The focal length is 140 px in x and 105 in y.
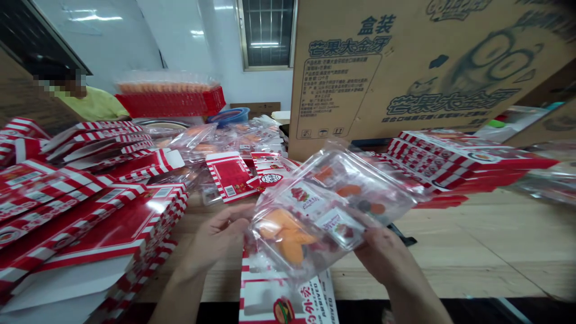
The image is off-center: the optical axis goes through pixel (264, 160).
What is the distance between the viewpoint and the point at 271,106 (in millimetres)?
1915

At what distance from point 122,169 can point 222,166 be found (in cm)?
28.8

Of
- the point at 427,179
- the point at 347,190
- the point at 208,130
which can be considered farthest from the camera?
the point at 208,130

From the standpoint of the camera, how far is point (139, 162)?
0.45 meters

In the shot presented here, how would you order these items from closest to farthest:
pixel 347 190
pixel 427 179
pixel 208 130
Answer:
pixel 347 190, pixel 427 179, pixel 208 130

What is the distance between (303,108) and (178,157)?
1.490 ft

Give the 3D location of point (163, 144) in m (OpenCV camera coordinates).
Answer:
(-0.410, -0.086, 0.578)

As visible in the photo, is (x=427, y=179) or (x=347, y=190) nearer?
(x=347, y=190)

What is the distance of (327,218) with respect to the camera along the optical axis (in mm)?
180

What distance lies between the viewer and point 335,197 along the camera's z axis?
182 mm

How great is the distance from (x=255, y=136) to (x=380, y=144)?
527 mm

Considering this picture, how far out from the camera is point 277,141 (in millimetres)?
742

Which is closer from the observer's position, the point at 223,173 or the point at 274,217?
the point at 274,217

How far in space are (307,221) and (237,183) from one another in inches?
12.74

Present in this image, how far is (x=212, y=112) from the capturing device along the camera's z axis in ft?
2.62

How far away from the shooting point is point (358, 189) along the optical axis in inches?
7.06

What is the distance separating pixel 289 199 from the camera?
19.1 centimetres

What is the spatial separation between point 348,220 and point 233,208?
0.15 meters

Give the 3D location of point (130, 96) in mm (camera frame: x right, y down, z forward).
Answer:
(-634, -404, 672)

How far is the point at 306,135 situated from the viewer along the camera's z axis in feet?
1.62

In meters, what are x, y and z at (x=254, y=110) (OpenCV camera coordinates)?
(-0.141, -0.946, 2.011)

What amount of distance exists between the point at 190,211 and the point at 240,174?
216 millimetres
